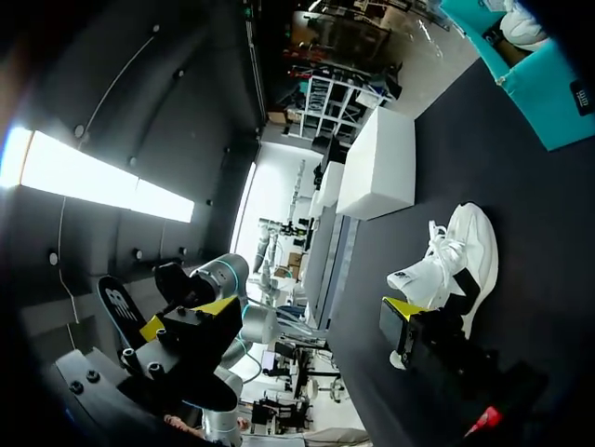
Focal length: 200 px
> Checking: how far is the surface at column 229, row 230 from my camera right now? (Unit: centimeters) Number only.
456.0
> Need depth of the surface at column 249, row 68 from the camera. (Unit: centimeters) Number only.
305.0
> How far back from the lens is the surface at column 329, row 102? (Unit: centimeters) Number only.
346.9
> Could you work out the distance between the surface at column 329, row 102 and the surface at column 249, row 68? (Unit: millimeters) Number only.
1992
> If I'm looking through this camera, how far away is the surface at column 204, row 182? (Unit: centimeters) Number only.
386.2
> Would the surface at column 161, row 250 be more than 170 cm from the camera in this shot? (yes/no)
yes
